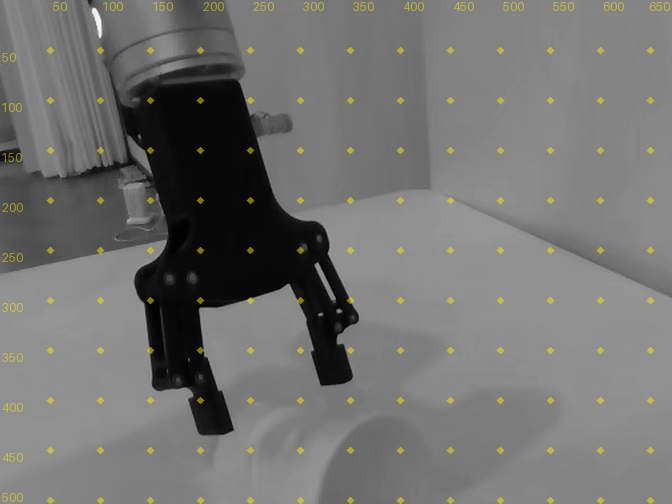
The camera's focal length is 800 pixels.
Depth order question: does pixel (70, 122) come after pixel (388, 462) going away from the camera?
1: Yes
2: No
1
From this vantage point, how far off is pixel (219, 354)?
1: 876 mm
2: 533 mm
2
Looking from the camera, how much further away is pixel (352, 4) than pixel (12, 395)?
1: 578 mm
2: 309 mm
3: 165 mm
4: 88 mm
1
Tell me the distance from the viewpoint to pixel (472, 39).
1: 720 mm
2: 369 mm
1
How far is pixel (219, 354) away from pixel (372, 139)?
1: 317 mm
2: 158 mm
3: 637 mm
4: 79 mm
3
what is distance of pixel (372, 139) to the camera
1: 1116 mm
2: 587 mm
1
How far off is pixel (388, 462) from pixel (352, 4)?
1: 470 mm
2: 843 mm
2
